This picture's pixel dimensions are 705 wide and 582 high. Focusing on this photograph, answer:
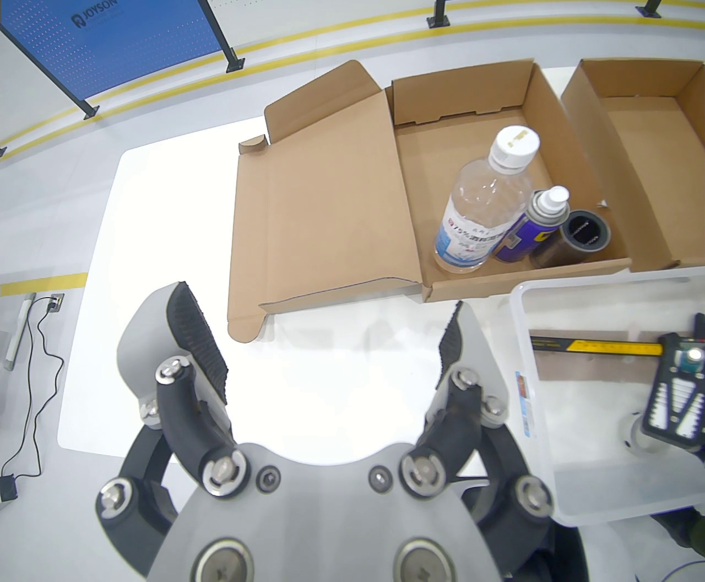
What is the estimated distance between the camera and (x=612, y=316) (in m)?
0.295

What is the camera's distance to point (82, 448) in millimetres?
378

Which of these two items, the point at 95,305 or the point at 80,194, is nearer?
the point at 95,305

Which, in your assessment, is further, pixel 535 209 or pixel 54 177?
pixel 54 177

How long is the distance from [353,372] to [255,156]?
40.0 cm

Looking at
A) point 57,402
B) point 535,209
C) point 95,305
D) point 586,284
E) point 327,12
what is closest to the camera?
point 586,284

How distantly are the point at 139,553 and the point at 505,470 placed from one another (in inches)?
3.74

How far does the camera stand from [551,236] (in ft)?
0.920

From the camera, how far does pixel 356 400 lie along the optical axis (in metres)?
0.327

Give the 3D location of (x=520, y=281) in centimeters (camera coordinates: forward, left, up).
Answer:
(27.4, -19.9, 1.4)

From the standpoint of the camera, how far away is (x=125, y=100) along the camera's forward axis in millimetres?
2050

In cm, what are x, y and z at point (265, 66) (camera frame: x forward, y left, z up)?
(180.9, 49.1, 163.3)

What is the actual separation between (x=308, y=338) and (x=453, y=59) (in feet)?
6.583

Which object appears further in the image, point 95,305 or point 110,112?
point 110,112

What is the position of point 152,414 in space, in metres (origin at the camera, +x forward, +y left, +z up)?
(0.082, 0.058, -0.039)

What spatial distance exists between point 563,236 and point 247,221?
1.360 feet

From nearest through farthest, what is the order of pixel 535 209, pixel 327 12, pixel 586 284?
1. pixel 586 284
2. pixel 535 209
3. pixel 327 12

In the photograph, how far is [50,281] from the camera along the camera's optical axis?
150.4cm

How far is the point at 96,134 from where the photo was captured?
6.370 ft

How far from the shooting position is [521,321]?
22.9 centimetres

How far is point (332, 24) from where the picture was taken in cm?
170.6

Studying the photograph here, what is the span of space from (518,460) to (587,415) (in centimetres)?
31.6
